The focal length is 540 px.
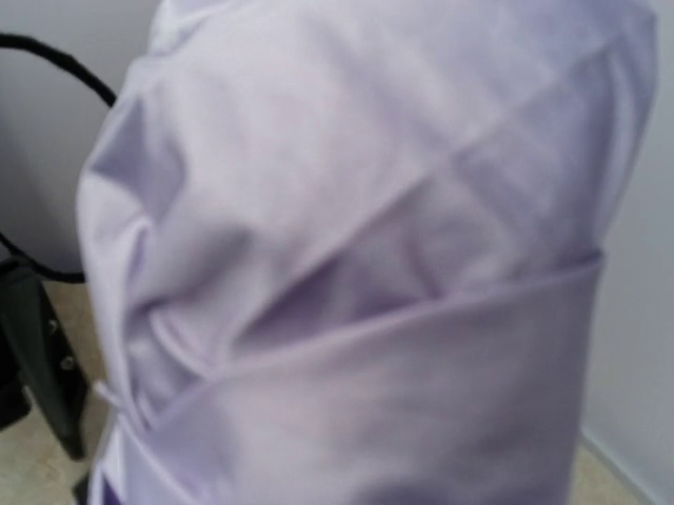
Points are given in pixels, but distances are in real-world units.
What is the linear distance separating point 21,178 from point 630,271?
765 mm

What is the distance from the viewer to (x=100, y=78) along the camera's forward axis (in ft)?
2.03

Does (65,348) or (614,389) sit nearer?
(65,348)

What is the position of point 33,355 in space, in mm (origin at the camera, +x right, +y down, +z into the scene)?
(-125, 43, 205)

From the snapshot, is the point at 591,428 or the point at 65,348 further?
the point at 591,428

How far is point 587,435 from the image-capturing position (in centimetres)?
63.6

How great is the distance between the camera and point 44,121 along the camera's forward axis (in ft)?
2.01

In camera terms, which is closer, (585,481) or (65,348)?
(65,348)

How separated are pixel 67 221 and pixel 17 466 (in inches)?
14.38

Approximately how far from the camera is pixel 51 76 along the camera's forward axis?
1.931 ft

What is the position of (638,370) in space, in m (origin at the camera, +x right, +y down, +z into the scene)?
(0.365, 0.140, 0.578)

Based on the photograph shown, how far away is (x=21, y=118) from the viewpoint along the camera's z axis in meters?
0.60

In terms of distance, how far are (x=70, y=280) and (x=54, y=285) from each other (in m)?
0.02

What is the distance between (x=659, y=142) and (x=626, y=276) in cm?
16.1

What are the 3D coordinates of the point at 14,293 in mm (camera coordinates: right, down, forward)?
(-145, 18, 223)

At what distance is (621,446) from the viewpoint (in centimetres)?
59.7

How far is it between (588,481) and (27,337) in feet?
1.97

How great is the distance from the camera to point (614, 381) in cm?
60.7

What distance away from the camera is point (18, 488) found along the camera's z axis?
408 millimetres

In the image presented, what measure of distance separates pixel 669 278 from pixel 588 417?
0.701ft

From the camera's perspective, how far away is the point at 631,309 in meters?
0.59
